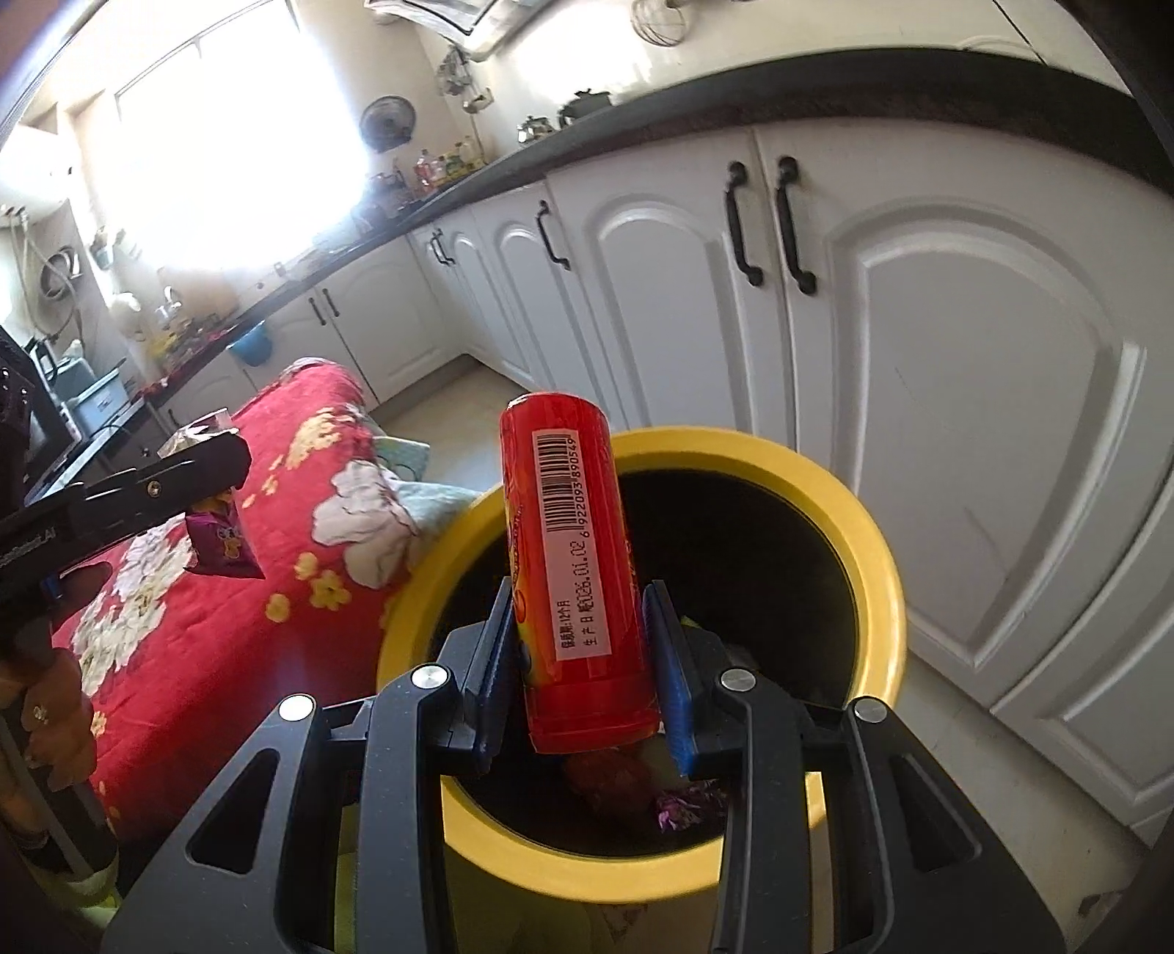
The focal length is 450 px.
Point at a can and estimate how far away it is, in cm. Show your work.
Location: (577, 607)
Endpoints: (512, 579), (632, 561)
Size in pixels = √((632 - 512)² + (579 - 561)²) = 121 px
True size ≈ 2.8 cm
Distance = focal length × true size / size in pixels = 450 × 2.8 / 121 = 10.4 cm
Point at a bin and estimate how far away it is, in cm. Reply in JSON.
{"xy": [764, 548], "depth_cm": 27.3}
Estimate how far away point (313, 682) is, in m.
0.21
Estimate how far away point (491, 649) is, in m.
0.09
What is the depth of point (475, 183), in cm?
71.0
